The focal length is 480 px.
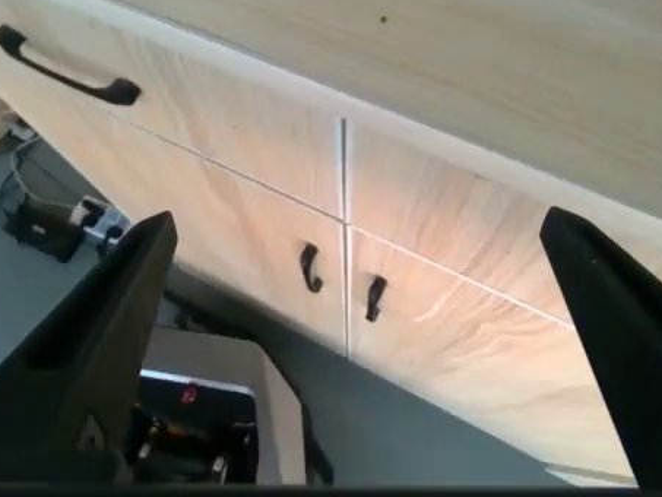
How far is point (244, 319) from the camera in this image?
1.102 meters

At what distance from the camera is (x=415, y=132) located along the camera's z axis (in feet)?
0.725

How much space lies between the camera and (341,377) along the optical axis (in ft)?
3.450

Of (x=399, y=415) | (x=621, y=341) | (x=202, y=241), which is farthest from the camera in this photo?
(x=399, y=415)

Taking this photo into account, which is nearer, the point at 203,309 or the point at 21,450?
the point at 21,450

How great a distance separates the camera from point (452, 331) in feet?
1.661

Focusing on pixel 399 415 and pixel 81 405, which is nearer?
pixel 81 405

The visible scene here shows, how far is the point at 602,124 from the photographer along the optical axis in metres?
0.218

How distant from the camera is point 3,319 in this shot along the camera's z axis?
1.110 meters

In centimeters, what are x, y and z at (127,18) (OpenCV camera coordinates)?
(-10.6, -12.0, 24.5)

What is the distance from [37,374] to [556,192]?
207mm

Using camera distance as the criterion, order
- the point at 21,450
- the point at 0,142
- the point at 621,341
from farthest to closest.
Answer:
the point at 0,142 → the point at 621,341 → the point at 21,450

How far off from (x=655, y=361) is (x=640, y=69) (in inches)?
8.07

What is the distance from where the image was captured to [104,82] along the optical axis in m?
0.314

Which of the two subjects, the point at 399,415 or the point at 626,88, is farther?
the point at 399,415

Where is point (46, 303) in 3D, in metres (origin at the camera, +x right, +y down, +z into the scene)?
(-0.678, 0.131, 1.126)

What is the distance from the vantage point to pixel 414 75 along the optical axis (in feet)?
0.750

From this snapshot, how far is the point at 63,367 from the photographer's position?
0.076 meters

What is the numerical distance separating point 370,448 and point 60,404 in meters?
1.022

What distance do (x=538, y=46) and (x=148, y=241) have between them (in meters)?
0.215

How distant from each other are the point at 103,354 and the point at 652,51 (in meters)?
0.274

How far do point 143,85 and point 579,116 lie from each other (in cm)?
24.5

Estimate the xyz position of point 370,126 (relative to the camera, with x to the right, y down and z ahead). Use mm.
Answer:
(19, -58, 226)
